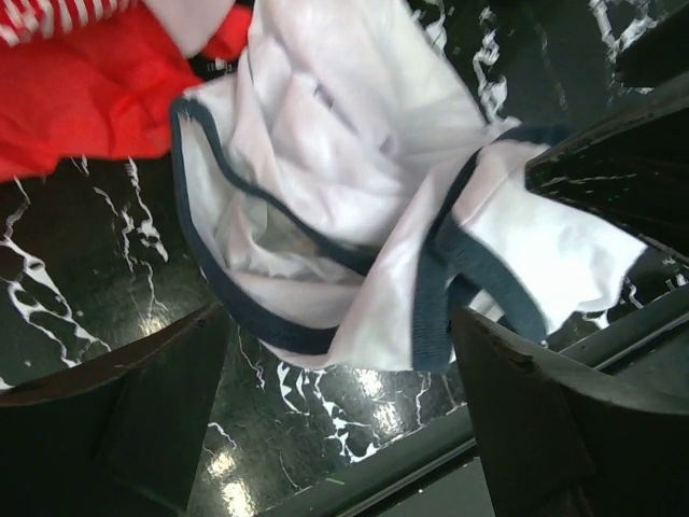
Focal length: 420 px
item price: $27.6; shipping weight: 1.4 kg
Which of the shiny black table seen at (x=312, y=431) and the spot at pixel (x=599, y=447) is at the greater distance from the camera? The shiny black table seen at (x=312, y=431).
Tell me how far into the scene the spot at pixel (x=108, y=198) sits, measured from the camera. About 10.0 inches.
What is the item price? $27.6
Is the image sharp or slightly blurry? Slightly blurry
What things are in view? White cloth with dark trim, red fabric, marbled black surface, black gripper fingers
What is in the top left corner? Red and white fabric
